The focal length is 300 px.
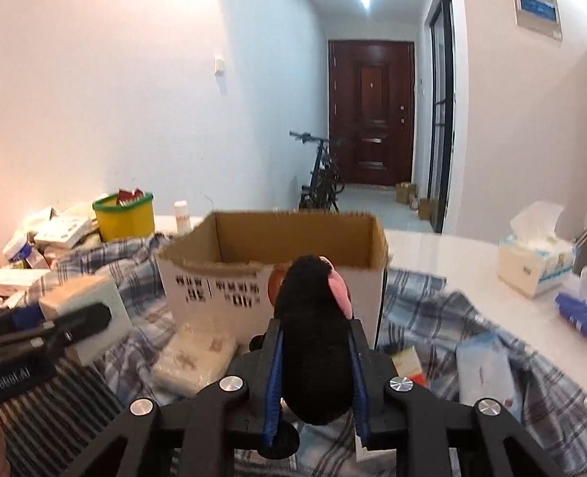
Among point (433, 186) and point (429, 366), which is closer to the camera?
point (429, 366)

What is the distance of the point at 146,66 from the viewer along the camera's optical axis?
86.4 cm

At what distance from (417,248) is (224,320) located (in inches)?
14.52

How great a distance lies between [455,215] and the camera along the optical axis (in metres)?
1.528

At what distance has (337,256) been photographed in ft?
1.175

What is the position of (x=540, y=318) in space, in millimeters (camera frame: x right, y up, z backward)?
(324, -103, -281)

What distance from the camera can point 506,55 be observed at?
1041 millimetres

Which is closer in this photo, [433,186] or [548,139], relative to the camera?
[548,139]

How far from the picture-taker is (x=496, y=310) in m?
0.313

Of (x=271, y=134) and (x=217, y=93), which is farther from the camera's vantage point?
(x=271, y=134)

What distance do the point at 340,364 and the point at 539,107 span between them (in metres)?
1.802

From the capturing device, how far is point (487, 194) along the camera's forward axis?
1.359 m

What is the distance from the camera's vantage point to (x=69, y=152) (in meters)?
0.650

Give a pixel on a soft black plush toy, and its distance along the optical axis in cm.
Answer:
(317, 339), 9.9 cm

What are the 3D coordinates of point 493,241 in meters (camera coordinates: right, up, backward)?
(1.148, -0.007, -1.431)

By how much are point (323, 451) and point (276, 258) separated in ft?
0.808

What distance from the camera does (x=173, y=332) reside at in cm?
30.4

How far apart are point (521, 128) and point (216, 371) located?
1731 mm
